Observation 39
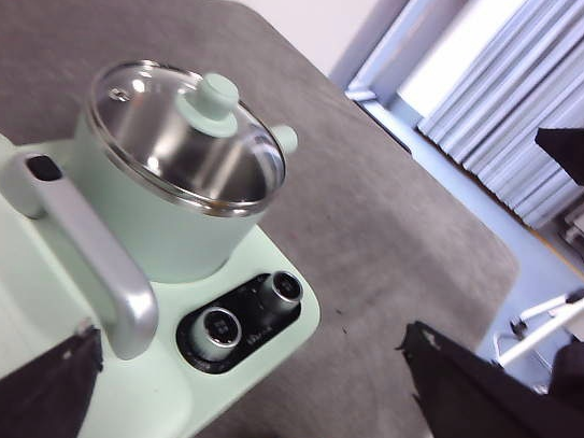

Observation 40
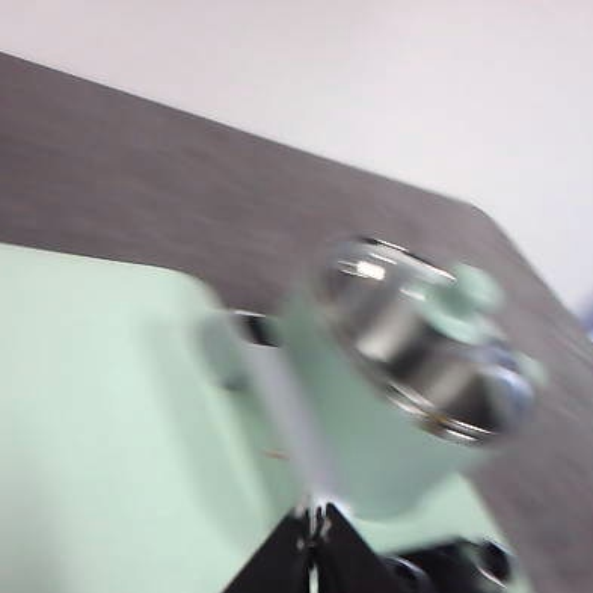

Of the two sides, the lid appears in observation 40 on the right.
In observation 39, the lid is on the left.
